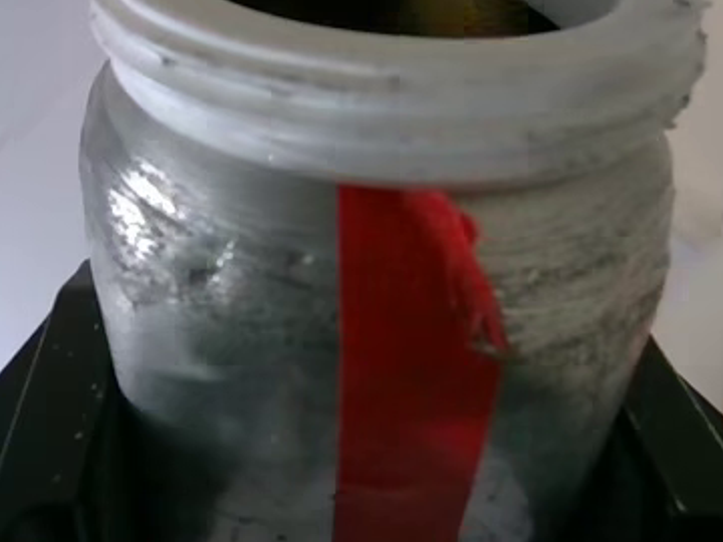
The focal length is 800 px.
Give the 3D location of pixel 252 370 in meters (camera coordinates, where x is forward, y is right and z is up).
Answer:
(0.057, -0.008, -0.007)

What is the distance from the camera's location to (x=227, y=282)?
0.179 feet

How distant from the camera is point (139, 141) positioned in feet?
0.180

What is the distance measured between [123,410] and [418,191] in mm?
33

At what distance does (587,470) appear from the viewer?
7.1 centimetres

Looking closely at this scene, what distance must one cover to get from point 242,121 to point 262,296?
1.2 centimetres

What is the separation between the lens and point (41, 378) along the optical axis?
6.5 centimetres

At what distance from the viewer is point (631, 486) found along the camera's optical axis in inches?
2.67

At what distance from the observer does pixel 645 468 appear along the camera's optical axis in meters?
0.067

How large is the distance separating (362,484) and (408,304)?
15 millimetres

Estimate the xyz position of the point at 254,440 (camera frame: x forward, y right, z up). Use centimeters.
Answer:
(6.0, -0.8, -1.3)

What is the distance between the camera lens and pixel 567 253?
0.057 m

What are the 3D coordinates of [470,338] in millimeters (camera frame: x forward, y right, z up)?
(56, 7, -5)

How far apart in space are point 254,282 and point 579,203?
0.076 feet

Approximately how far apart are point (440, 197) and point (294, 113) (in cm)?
1.1

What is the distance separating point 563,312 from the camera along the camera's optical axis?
0.058 metres

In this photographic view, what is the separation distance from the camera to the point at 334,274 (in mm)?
54
